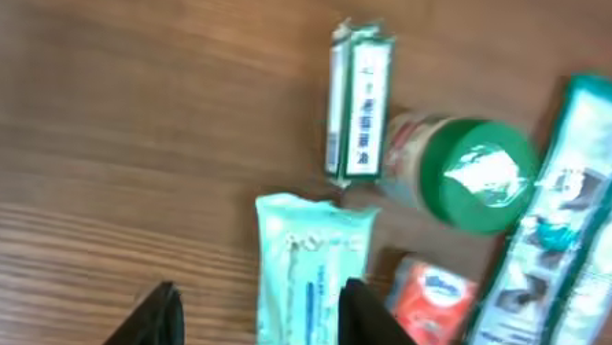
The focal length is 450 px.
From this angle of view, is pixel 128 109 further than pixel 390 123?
No

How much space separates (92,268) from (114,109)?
10.1cm

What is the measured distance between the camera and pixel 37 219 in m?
0.254

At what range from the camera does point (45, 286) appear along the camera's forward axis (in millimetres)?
263

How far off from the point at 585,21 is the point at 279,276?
0.312 m

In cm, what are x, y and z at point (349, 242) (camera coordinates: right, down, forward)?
(2.7, 4.5, 29.7)

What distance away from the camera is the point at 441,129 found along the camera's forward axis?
262 millimetres

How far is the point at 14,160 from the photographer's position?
0.797 ft

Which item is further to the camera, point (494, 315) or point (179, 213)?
point (494, 315)

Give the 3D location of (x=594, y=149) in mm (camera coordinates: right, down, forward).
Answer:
(226, -19, 369)

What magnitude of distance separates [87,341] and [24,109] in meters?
0.151

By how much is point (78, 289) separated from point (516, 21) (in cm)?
36.1

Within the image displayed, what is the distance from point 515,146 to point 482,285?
6.46 inches

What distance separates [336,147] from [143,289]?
155mm

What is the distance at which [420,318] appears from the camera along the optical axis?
1.080 feet

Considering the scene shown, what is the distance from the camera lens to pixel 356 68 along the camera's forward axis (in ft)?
0.901

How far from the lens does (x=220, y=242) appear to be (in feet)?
0.971

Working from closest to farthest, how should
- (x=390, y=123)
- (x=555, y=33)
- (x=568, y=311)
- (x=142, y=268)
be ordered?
(x=142, y=268) < (x=390, y=123) < (x=555, y=33) < (x=568, y=311)

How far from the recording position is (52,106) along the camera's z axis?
9.64 inches

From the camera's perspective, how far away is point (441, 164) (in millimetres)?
249

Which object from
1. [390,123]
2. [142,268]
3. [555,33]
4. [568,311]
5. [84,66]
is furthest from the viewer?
[568,311]

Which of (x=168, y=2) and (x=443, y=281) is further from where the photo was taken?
(x=443, y=281)

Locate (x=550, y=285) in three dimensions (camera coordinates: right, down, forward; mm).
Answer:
(201, 92, 391)
